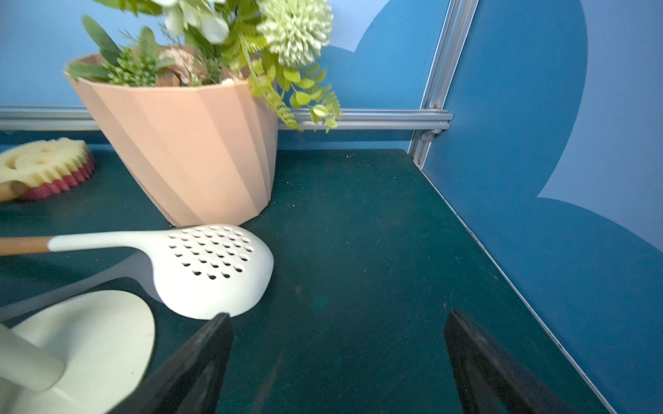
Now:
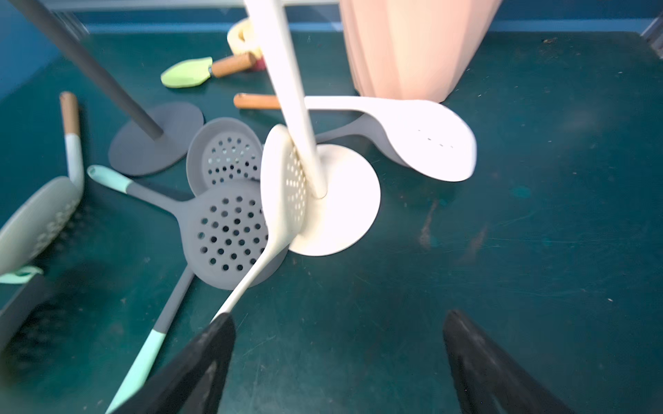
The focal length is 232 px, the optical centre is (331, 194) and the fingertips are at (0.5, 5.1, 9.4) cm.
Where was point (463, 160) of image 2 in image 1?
[246, 286]
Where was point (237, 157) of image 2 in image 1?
out of view
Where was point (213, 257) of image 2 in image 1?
out of view
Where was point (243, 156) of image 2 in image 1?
out of view
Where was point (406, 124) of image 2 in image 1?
[176, 258]
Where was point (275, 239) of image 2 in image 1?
out of view
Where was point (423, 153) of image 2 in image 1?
[187, 292]
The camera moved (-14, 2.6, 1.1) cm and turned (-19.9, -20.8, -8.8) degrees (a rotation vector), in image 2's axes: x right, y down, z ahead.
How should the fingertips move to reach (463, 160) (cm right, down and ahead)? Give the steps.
Match in image 1: (246, 286)
Lens distortion: small
Corrected for the turn = (246, 286) rotated by (19.9, 20.8, 8.8) degrees = (331, 192)
Shift in x = 331 - 463 = -132 px
Pixels from centre = 331 - 331 = 0 px
Depth = (focal length × move right - pixels from centre × move ahead) / shift = (232 × (-14) - 0 × 1.1) / (-132) = (-3248 - 0) / (-132) = -3248 / (-132) = 24.6 cm
Right of the camera ≈ 14.0 cm
Down from the camera ≈ -3.3 cm
Offset = (right, down, depth) - fingertips = (14.0, -3.3, 24.6) - (0.5, 5.1, 9.4) = (13.5, -8.4, 15.2) cm
Would closing now pinch that exact spot? no
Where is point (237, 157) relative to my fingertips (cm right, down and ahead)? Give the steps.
Match in image 1: out of view, so can't triangulate
Depth by eye ≈ 27.8 cm
Right of the camera ≈ -11.4 cm
Down from the camera ≈ -4.1 cm
Offset = (right, down, depth) - fingertips = (-11.4, -4.1, 27.8) - (0.5, 5.1, 9.4) = (-11.9, -9.2, 18.4) cm
Would closing now pinch that exact spot? no
